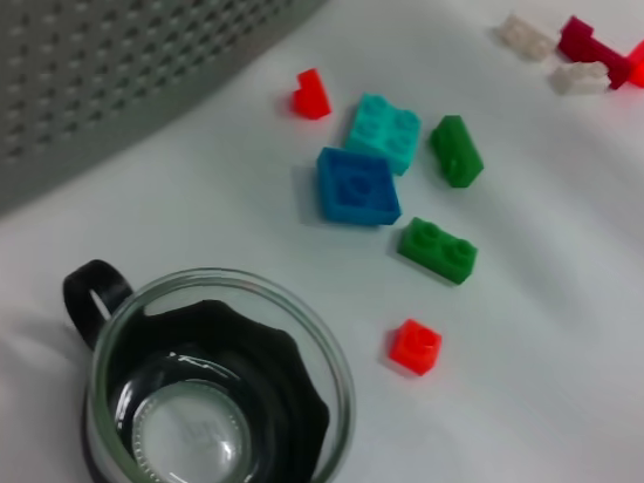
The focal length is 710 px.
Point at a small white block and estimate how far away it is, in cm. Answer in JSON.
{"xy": [580, 76], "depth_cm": 40.4}
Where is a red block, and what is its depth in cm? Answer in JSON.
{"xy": [416, 346], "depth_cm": 27.4}
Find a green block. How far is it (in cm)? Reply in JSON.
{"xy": [447, 254], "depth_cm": 30.3}
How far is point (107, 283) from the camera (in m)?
0.216
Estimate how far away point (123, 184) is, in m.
0.279
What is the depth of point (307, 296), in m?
0.280
